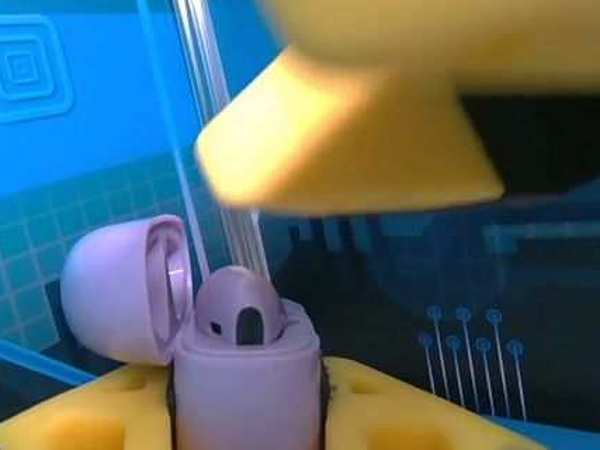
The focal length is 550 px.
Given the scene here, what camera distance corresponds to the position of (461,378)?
2.429 ft

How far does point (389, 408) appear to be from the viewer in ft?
0.248

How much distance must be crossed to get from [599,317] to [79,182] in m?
0.602

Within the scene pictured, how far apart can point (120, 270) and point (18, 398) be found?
581 mm

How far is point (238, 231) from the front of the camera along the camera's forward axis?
2.720ft

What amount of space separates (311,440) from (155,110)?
2.326 feet

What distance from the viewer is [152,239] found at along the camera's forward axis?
0.252 feet

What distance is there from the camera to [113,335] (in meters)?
0.072

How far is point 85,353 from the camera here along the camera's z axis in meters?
0.624

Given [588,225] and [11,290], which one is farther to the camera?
[588,225]

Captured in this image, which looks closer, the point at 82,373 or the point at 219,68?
the point at 82,373

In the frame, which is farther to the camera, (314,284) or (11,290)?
(314,284)

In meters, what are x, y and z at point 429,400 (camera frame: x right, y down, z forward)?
(0.017, 0.023, 0.076)

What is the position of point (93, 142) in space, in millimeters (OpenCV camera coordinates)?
(-252, -100, 642)

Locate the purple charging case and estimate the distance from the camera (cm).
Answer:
(243, 416), 6.9 cm

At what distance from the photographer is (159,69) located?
734mm

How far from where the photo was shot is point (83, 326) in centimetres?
7.4
